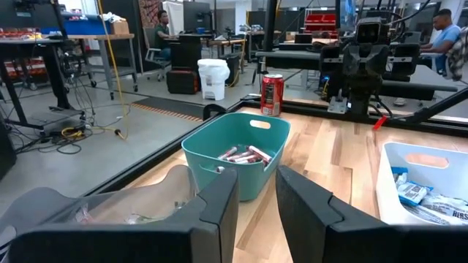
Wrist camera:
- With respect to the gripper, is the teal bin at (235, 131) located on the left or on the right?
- left
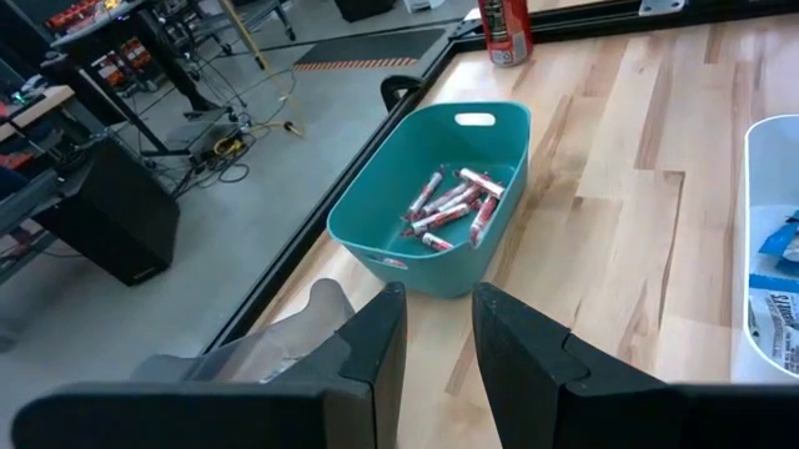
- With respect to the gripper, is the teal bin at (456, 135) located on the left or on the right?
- right
